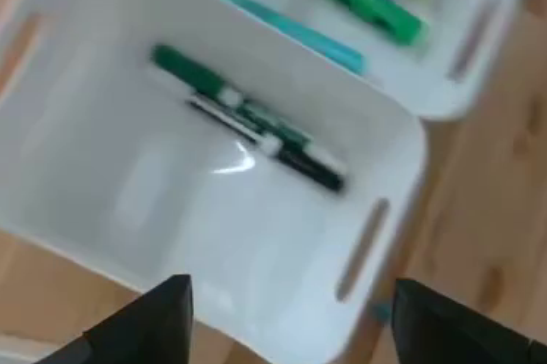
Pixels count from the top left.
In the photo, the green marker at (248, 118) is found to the left of the gripper.
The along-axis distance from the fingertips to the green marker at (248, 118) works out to 7.5 inches.
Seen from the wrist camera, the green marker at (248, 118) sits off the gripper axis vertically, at 0.6 inches up.
